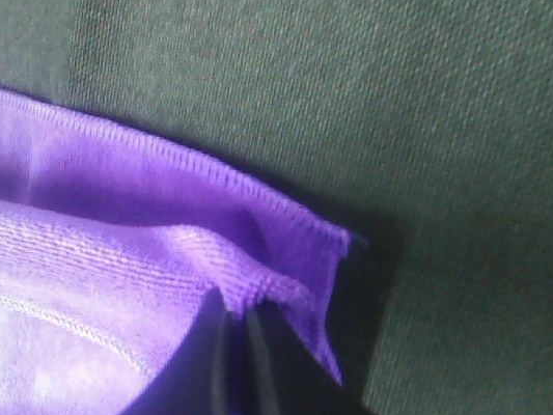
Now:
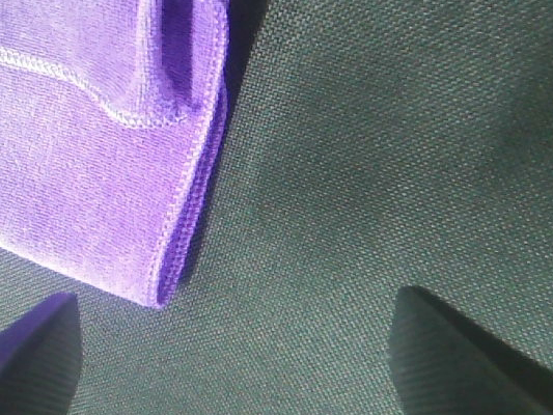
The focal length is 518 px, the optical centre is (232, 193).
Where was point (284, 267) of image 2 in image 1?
out of view
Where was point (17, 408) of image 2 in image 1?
on the gripper
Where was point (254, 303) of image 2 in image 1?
out of view
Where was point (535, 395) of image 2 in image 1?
on the gripper
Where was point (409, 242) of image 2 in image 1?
out of view
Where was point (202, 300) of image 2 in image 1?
out of view
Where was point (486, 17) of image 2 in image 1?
out of view
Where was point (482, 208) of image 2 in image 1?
out of view
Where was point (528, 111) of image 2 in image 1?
out of view
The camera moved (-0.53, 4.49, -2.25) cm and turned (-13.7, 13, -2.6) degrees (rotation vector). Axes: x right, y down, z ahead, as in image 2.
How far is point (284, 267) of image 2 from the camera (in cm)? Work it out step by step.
Same point in image 1: out of view, so can't triangulate
Estimated depth: about 19.6 cm
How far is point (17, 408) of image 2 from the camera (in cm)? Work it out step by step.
Same point in image 1: it moves with the camera, so can't triangulate
Estimated depth: about 8.8 cm
